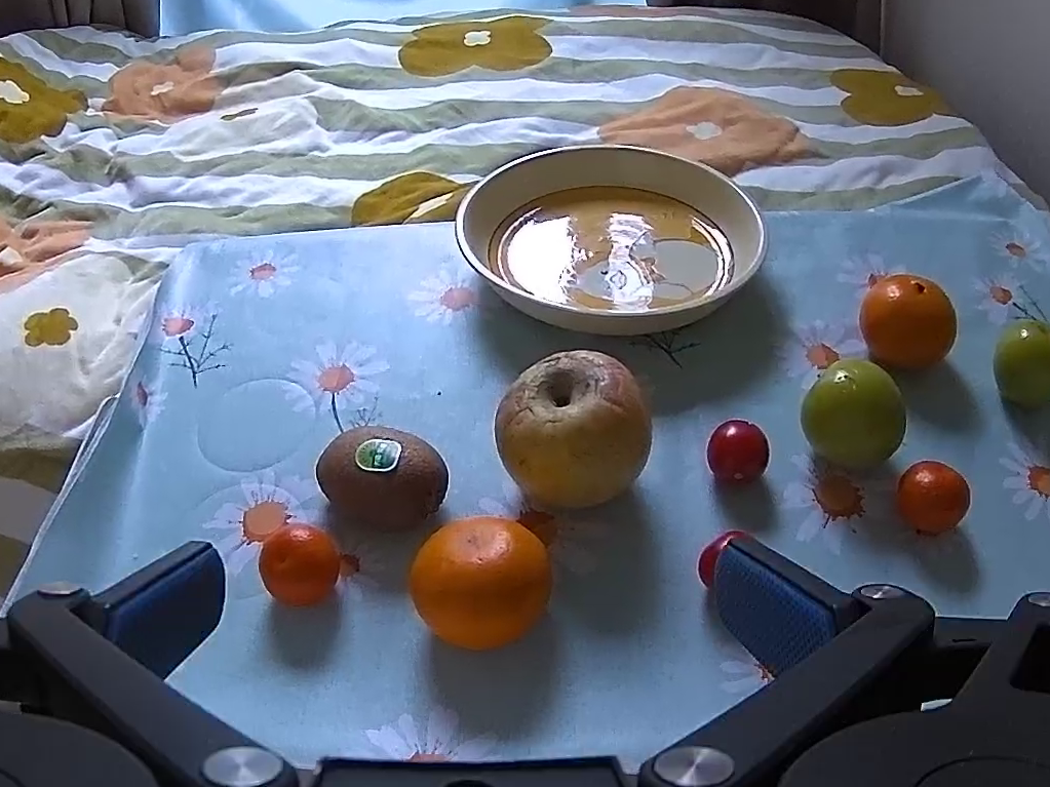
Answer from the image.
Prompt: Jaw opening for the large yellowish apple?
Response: Looks like 6.8 centimetres.

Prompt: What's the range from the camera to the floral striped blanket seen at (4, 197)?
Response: The floral striped blanket sits about 102.6 centimetres away.

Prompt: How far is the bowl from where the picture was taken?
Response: It's roughly 51.1 centimetres from the lens.

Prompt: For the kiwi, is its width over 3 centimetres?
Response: Yes

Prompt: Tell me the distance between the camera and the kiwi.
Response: About 34.5 centimetres.

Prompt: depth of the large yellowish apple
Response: About 32.6 centimetres from the camera.

